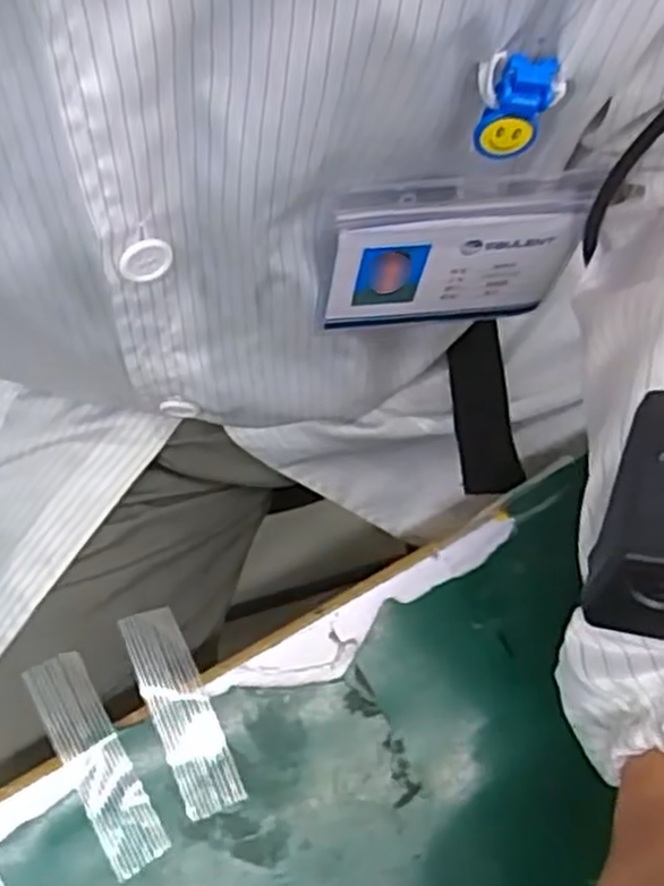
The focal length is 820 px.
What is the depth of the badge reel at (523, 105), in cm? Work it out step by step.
Edges: (515, 52), (515, 158)
Physical size ≈ 3.3 cm
Apparent size = 158 - 52 = 106 px
Depth = focal length · physical size / apparent size = 820 · 3.3 / 106 = 25.5 cm
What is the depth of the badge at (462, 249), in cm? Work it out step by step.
Edges: (326, 264), (581, 241)
Physical size ≈ 9.9 cm
Apparent size = √((581 - 326)² + (264 - 241)²) = 256 px
Depth = focal length · physical size / apparent size = 820 · 9.9 / 256 = 31.7 cm
